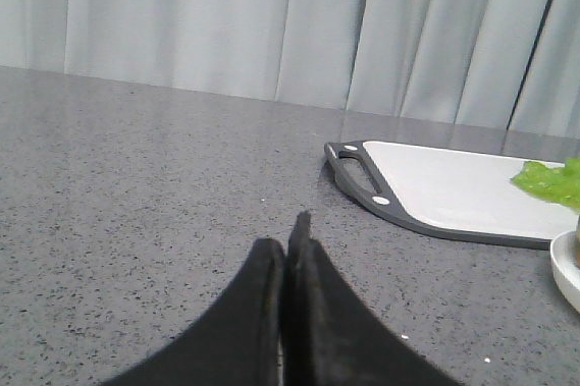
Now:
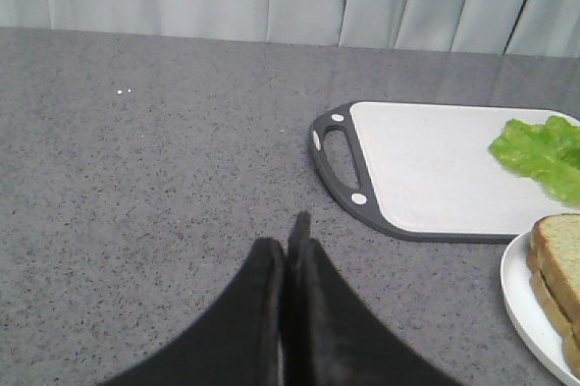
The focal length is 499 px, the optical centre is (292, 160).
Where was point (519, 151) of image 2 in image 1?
[543, 182]
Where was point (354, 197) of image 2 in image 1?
[375, 198]
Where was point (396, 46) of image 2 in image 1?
[401, 114]
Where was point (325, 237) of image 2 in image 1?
[347, 227]
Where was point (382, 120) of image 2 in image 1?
[397, 154]
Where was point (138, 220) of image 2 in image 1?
[137, 196]
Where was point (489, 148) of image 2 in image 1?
[512, 180]
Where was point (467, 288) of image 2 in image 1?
[514, 280]
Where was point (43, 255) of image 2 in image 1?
[25, 211]
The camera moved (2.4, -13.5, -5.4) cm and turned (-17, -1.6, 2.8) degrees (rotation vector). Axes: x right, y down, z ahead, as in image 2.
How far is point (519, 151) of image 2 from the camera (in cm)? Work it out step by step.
In image 1: (543, 182)
Lens distortion: small
Without the rotation = (543, 182) rotated by (17, 1.6, -2.8) degrees = (567, 17)
Disparity in y = 17 − 151 = -134 px
Pixels from centre = 17 − 160 = -143 px
Depth = (focal length × move down − pixels from centre × move ahead) ÷ disparity = (499 × (-13.5) − (-143) × (-5.4)) ÷ (-134) = (-6736.5 − 772.2) ÷ (-134) = -7508.7 ÷ (-134) = 56.0 cm
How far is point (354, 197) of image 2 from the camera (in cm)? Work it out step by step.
In image 1: (375, 198)
Lens distortion: small
Without the rotation = (375, 198) rotated by (17, 1.6, -2.8) degrees = (390, 43)
Disparity in y = 43 − 197 = -154 px
Pixels from centre = 43 − 160 = -117 px
Depth = (focal length × move down − pixels from centre × move ahead) ÷ disparity = (499 × (-13.5) − (-117) × (-5.4)) ÷ (-154) = (-6736.5 − 631.8) ÷ (-154) = -7368.3 ÷ (-154) = 47.8 cm
